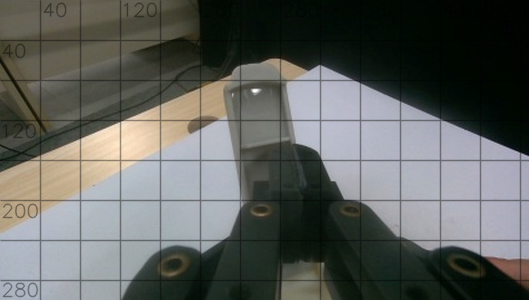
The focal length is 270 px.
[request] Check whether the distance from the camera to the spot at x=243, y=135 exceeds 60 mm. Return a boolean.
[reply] True
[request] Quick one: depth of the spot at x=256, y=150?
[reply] Roughly 142 mm.
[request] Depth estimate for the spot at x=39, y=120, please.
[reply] Roughly 1231 mm.
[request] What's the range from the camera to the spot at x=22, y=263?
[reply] Roughly 206 mm.
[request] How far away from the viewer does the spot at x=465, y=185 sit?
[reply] Roughly 306 mm.
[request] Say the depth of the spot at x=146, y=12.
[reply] Roughly 1340 mm.
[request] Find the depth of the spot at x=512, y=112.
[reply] Roughly 674 mm.
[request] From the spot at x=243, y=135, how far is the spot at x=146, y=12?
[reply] Roughly 1490 mm.
